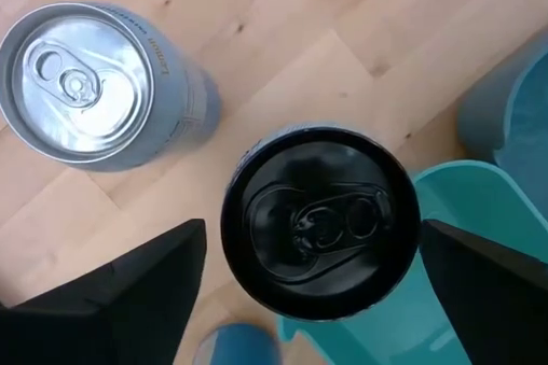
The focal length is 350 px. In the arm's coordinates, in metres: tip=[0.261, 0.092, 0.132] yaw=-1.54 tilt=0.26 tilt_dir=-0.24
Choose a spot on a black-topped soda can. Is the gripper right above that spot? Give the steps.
Black-topped soda can: at (319, 224)
Spot straight below the gripper: (320, 235)
Offset right in the picture ≈ -0.002 m
Offset up in the picture ≈ 0.007 m
Picture right, in the arm's axes = (cos(yaw), sin(yaw)) = (cos(-1.54), sin(-1.54)) = (0.031, -1.000)
Picture up, in the arm's axes = (-sin(yaw), cos(yaw)) = (1.000, 0.031)
Move = offset right · picture right + offset up · picture up = -0.002 · (0.031, -1.000) + 0.007 · (1.000, 0.031) = (0.007, 0.002) m
New position = tip + move = (0.261, 0.092) + (0.007, 0.002) = (0.268, 0.094) m
Distance to move = √(0.007² + 0.002²) = 0.007 m
Lined up (within 0.02 m)? 0.007 < 0.02, so yes
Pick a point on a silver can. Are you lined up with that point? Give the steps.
Silver can: at (81, 80)
Spot straight below the gripper: (320, 235)
Offset right in the picture ≈ -0.080 m
Offset up in the picture ≈ 0.052 m
Picture right, in the arm's axes = (cos(yaw), sin(yaw)) = (cos(-1.54), sin(-1.54)) = (0.031, -1.000)
Picture up, in the arm's axes = (-sin(yaw), cos(yaw)) = (1.000, 0.031)
Move = offset right · picture right + offset up · picture up = -0.080 · (0.031, -1.000) + 0.052 · (1.000, 0.031) = (0.050, 0.082) m
New position = tip + move = (0.261, 0.092) + (0.050, 0.082) = (0.311, 0.174) m
Distance to move = √(0.050² + 0.082²) = 0.096 m
Lined up (within 0.02 m)? 0.096 ≥ 0.02, so no
